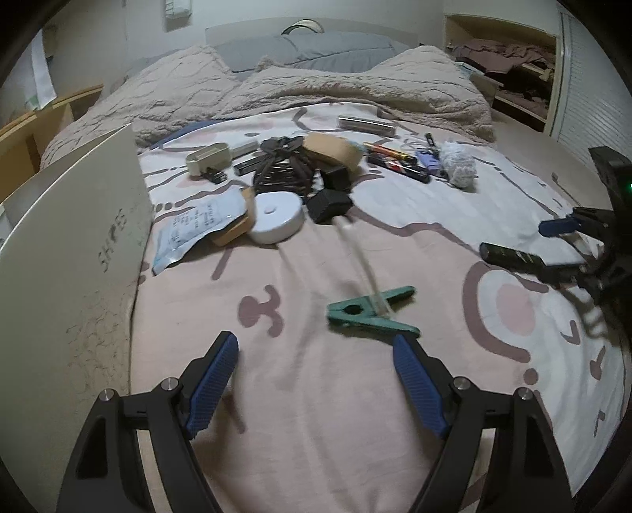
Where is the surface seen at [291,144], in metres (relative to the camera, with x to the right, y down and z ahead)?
(-0.022, -0.126, 0.218)

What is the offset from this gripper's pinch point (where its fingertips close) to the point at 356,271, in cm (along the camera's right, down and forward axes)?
(2.9, -3.4, 3.0)

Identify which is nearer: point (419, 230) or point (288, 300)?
point (288, 300)

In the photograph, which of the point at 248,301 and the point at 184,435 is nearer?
the point at 184,435

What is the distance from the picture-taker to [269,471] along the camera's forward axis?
0.08 metres

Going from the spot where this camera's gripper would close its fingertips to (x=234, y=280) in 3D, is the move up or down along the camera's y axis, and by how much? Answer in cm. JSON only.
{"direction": "up", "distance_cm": 2.8}

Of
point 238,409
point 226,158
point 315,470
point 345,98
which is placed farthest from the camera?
point 345,98

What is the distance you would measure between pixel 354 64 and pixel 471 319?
0.96 m

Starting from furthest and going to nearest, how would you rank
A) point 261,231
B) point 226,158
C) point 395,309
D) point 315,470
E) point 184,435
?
point 226,158 → point 261,231 → point 395,309 → point 315,470 → point 184,435

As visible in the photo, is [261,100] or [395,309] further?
[261,100]

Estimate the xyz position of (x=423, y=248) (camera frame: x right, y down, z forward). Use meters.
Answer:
(0.085, -0.018, 0.173)

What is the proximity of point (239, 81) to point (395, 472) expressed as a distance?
2.892 ft

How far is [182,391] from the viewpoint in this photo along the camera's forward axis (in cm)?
6.9

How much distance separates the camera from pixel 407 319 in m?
0.14

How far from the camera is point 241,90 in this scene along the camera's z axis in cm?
46.9

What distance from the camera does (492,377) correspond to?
0.10 meters

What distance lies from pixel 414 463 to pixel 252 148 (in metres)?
0.38

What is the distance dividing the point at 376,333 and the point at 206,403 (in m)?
0.09

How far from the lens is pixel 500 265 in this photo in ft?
0.51

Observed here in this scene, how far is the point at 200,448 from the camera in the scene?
87mm

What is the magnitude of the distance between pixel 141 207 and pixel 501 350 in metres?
0.32

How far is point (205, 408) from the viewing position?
0.237 ft

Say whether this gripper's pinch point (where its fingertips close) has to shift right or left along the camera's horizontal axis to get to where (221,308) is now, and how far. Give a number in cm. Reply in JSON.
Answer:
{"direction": "left", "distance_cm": 5.9}

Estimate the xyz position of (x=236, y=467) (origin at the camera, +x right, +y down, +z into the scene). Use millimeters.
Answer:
(-36, 92, 82)

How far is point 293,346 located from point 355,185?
0.591 feet

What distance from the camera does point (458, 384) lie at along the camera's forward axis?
0.07m

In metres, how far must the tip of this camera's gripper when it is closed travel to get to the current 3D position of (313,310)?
0.02
